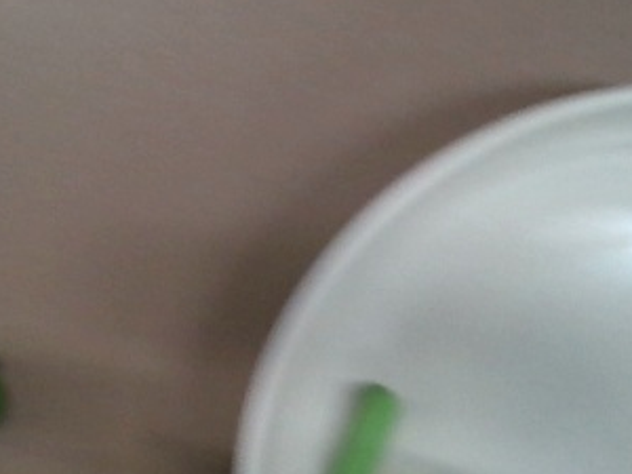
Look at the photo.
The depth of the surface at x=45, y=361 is 22 cm.
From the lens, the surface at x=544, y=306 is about 21 cm away.
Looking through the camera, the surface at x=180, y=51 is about 20 cm away.
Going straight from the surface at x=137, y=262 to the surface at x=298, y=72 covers 6 cm.
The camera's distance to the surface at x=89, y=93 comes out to 20 cm.
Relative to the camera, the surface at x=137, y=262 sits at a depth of 21 cm.
